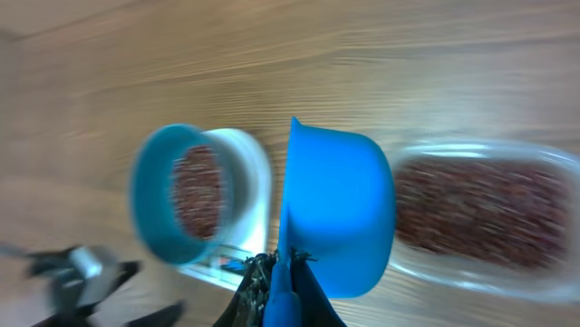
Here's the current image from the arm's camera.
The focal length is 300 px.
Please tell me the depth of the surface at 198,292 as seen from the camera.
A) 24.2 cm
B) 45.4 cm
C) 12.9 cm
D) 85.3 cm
B
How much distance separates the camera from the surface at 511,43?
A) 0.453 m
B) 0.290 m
B
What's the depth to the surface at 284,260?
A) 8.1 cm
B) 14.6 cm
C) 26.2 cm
A
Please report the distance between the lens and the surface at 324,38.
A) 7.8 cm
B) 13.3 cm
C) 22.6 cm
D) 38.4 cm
D
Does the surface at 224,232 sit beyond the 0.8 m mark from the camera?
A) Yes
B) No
B
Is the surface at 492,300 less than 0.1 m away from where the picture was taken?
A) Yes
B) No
B
